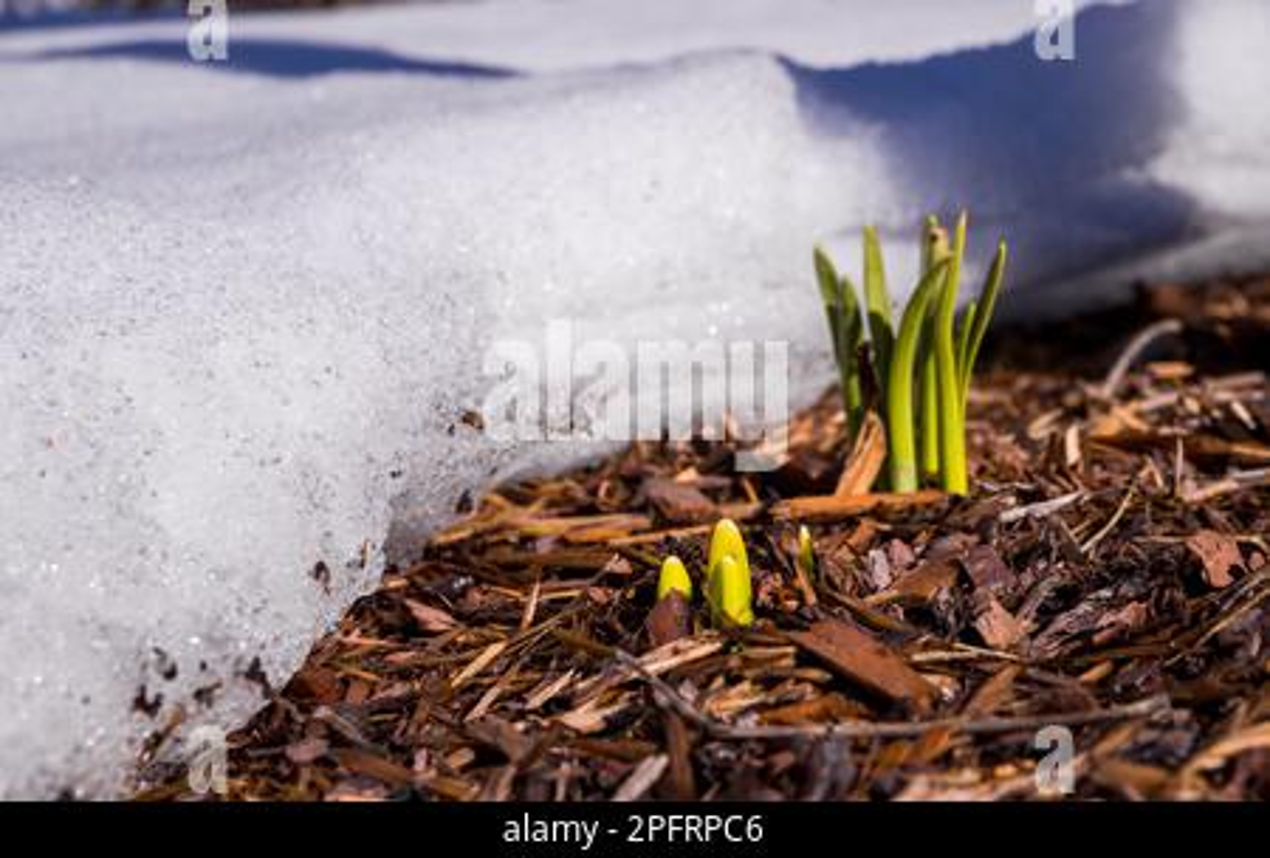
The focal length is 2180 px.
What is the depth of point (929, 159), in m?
0.96
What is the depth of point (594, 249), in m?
0.87
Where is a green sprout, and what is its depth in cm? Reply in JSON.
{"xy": [912, 354], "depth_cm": 77.2}
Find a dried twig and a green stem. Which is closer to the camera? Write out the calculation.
Dried twig: pixel (890, 729), depth ≈ 63.2 cm
Green stem: pixel (952, 376), depth ≈ 77.0 cm
Depths: 63.2 < 77.0
Closer to the camera: dried twig
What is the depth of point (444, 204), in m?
0.86
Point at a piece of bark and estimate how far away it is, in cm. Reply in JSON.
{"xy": [865, 661], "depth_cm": 66.6}
